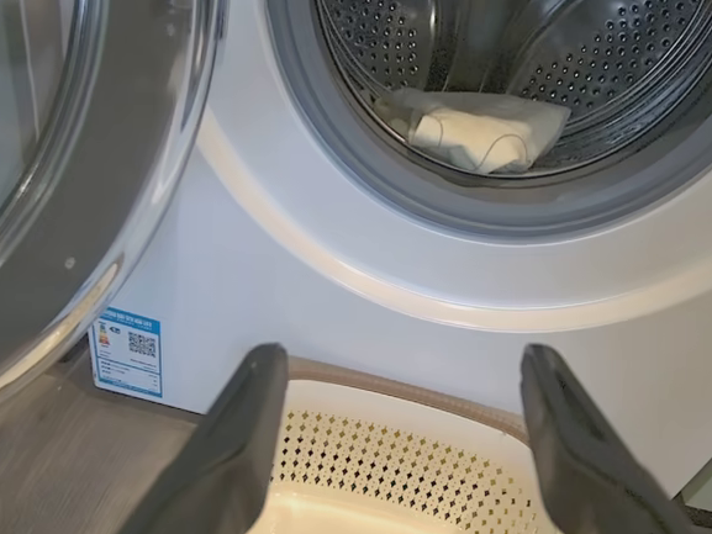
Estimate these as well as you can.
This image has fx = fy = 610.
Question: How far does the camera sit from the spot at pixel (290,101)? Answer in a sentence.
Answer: The spot at pixel (290,101) lies at roughly 407 millimeters from the camera.

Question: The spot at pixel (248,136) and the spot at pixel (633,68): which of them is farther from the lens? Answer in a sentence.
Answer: From the camera's viewpoint, the farther of the spot at pixel (248,136) and the spot at pixel (633,68) is the spot at pixel (633,68).

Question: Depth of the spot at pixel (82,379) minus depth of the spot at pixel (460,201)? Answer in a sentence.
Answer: The depth offset of the spot at pixel (82,379) relative to the spot at pixel (460,201) is 230 millimeters.

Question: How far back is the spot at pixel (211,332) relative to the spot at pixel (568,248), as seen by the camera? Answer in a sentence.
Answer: From the viewpoint, the spot at pixel (211,332) is farther than the spot at pixel (568,248) by approximately 106 millimeters.

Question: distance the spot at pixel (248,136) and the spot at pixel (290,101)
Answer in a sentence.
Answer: Going straight from the spot at pixel (248,136) to the spot at pixel (290,101) covers 41 millimeters.

